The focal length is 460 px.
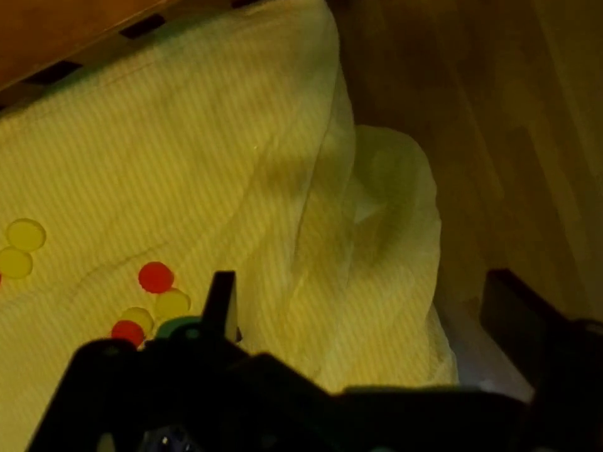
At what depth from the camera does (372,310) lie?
0.455 meters

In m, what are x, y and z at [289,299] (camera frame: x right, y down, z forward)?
(-0.012, 0.068, 0.424)

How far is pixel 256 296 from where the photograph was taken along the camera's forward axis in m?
0.417

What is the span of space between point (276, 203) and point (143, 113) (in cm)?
14.0

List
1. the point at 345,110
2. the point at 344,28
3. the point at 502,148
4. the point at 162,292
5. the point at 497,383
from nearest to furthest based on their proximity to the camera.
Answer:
1. the point at 162,292
2. the point at 345,110
3. the point at 344,28
4. the point at 502,148
5. the point at 497,383

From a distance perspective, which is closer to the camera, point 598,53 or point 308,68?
point 308,68

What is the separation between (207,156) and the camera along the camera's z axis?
1.316ft

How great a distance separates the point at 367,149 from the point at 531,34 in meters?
0.890

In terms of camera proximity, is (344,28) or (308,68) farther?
(344,28)

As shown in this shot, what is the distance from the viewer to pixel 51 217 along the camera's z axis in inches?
16.03

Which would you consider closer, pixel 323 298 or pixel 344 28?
pixel 323 298

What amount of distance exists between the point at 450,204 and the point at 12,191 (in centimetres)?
109.5

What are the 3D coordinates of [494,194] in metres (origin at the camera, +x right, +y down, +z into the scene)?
(0.517, -0.084, 1.275)

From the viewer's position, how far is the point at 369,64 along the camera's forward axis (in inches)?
46.05

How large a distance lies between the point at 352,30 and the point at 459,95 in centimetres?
31.8

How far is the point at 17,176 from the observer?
15.66 inches

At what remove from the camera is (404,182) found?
20.75 inches

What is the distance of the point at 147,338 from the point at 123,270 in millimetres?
79

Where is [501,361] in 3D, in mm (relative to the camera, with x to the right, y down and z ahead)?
(592, 403, 1402)

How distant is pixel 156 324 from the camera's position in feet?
1.482

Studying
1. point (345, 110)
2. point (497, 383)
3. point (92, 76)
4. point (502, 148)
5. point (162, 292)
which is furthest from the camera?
point (497, 383)

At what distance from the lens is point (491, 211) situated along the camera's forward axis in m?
1.286

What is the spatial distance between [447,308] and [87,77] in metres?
1.192
